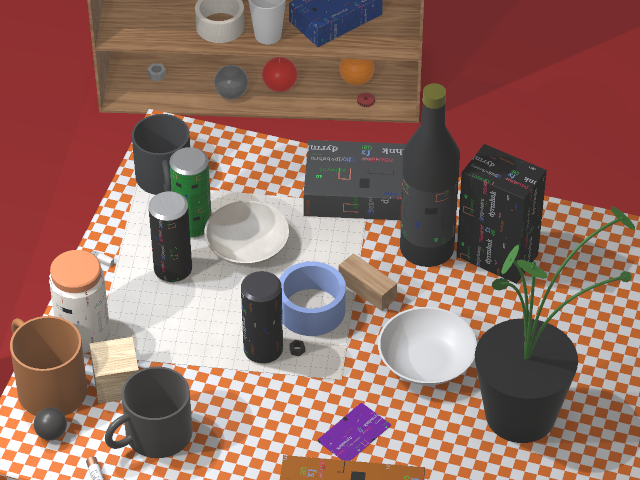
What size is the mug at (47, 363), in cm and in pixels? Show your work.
Actual size ≈ 11.8 cm
Edge pixels: (42, 316), (53, 407)
Size in pixels = √((53 - 42)² + (407 - 316)²) = 92 px
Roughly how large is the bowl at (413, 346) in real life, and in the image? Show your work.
Actual size ≈ 12.9 cm
Edge pixels: (378, 346), (475, 346)
Size in pixels = 475 - 378 = 97 px
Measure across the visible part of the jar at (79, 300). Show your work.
Actual size ≈ 6.9 cm
Edge pixels: (53, 304), (106, 297)
Size in pixels = √((106 - 53)² + (304 - 297)²) = 53 px
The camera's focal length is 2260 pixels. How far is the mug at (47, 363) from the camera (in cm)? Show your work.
Distance = focal length × actual size / size in pixels = 2260 × 11.8 / 92 = 289.9 cm
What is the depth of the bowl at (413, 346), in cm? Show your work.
Distance = focal length × actual size / size in pixels = 2260 × 12.9 / 97 = 300.6 cm
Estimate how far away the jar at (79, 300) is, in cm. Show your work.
Distance = focal length × actual size / size in pixels = 2260 × 6.9 / 53 = 294.2 cm
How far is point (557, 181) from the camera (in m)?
4.264
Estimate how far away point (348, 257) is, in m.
3.098
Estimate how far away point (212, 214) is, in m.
3.157
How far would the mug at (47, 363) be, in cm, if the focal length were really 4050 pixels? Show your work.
Distance = focal length × actual size / size in pixels = 4050 × 11.8 / 92 = 519.5 cm
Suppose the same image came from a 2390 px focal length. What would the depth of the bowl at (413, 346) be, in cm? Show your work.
Distance = focal length × actual size / size in pixels = 2390 × 12.9 / 97 = 317.8 cm
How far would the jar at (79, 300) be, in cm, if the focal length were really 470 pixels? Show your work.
Distance = focal length × actual size / size in pixels = 470 × 6.9 / 53 = 61.2 cm
